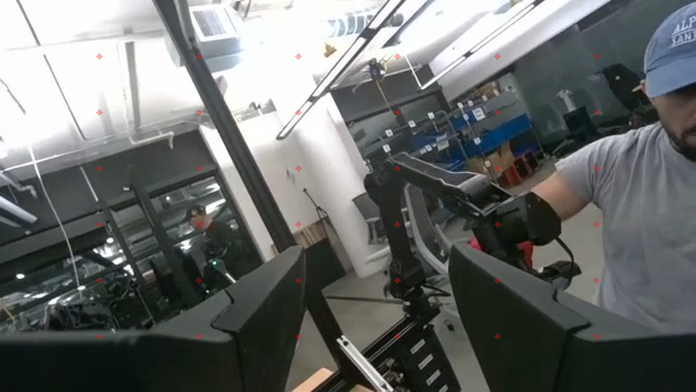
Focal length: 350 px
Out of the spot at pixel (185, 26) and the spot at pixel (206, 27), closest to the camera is the spot at pixel (185, 26).
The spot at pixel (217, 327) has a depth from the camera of 0.2 ft.
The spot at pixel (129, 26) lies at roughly 8.4 ft from the camera.
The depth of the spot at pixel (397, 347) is 2.9 ft.
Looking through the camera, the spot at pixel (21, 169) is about 11.4 ft away.
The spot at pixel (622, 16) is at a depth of 12.1 ft.
